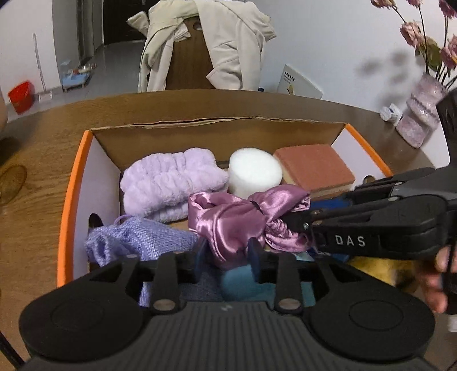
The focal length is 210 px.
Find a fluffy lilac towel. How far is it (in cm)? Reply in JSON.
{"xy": [168, 182], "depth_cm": 18.5}
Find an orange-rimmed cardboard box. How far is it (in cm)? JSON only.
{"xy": [71, 182], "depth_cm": 12.8}
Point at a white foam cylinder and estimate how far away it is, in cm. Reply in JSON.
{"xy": [254, 171], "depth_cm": 22.3}
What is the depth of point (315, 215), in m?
0.146
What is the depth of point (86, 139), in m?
0.159
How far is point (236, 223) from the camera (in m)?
0.158
